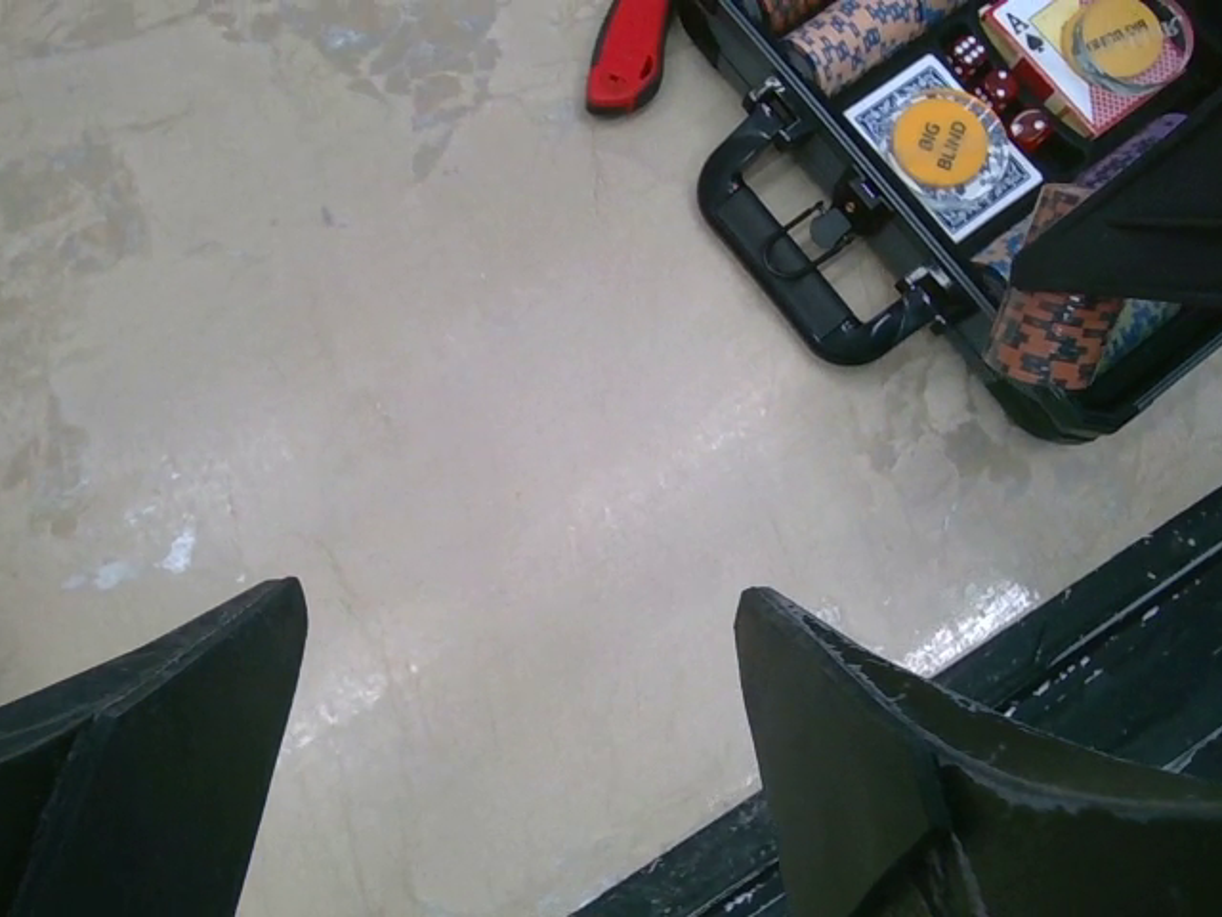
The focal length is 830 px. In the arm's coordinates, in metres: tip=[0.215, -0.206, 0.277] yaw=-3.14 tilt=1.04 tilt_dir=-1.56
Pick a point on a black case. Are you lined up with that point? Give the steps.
Black case: at (1205, 230)
Going straight down, the gripper lands at: (545, 618)
Gap right in the image ≈ 0.204 m
Gap up in the image ≈ 0.115 m
Image right, in the arm's axes = (cos(yaw), sin(yaw)) = (cos(-3.14), sin(-3.14)) = (-1.000, -0.002)
Image up, in the arm's axes = (-sin(yaw), cos(yaw)) = (0.002, -1.000)
Move = gap right · image right + gap up · image up = 0.204 · (-1.000, -0.002) + 0.115 · (0.002, -1.000) = (-0.204, -0.115) m
New position = tip + move = (0.215, -0.206) + (-0.204, -0.115) = (0.011, -0.321) m
Length of the move = √((-0.204)² + (-0.115)²) = 0.234 m
Lined up (within 0.02 m)? 0.234 ≥ 0.02, so no
